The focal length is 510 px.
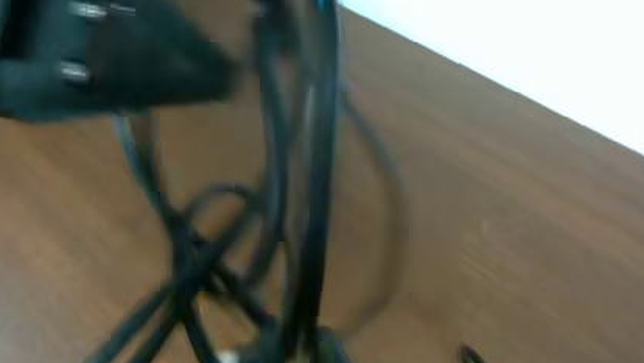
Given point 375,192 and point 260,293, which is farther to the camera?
point 375,192

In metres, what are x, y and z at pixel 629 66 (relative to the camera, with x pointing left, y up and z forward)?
(-0.305, 0.115, 0.506)

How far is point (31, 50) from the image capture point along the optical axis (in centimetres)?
15.7

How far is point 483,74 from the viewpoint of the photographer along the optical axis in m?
0.62

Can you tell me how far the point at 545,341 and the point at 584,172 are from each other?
0.676ft

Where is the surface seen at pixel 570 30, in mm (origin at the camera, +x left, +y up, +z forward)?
(-255, 156, 524)

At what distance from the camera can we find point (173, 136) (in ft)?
1.77

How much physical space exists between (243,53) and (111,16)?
1.585ft

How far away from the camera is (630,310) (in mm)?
436

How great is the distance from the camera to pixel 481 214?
493mm

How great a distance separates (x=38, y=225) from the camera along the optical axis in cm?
46.1

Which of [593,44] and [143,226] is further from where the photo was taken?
[593,44]

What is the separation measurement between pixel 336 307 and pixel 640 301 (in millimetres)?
262

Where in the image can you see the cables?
[313,126]

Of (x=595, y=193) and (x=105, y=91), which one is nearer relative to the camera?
(x=105, y=91)

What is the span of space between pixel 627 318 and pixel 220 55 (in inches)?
16.24

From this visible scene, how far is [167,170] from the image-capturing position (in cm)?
51.1

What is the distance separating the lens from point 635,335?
0.42 metres
